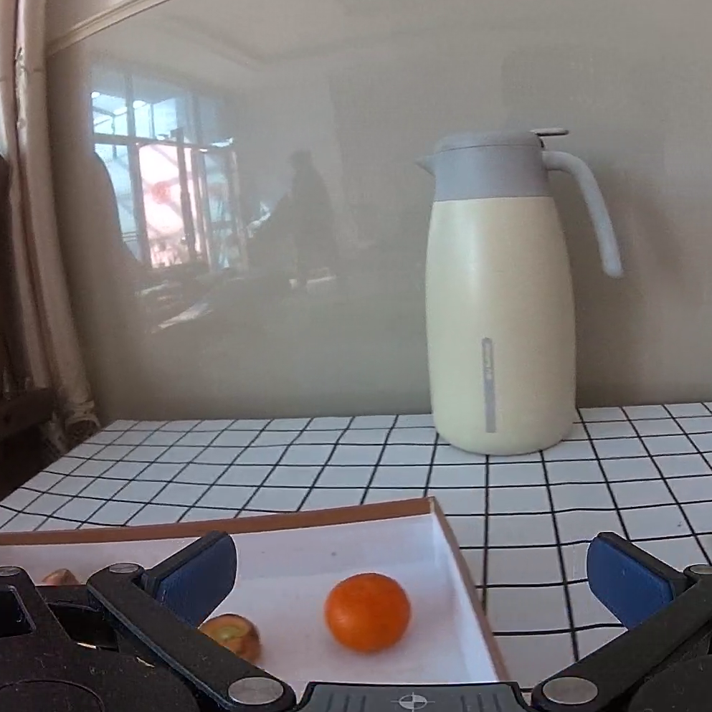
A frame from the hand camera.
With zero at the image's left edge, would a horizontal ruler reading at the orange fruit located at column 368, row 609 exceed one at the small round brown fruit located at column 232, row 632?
Yes
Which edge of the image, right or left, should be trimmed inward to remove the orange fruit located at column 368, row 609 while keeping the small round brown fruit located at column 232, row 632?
Right
